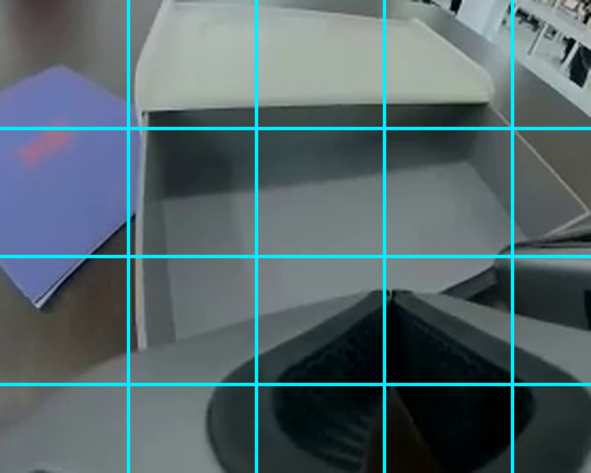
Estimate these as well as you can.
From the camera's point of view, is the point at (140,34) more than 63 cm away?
No
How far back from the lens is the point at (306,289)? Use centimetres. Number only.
19
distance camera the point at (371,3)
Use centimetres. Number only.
53
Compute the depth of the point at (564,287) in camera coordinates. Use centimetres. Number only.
9
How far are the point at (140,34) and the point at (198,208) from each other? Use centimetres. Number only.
29
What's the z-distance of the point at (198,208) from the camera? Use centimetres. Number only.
21
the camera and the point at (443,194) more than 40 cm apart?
No
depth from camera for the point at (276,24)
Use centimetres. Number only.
22
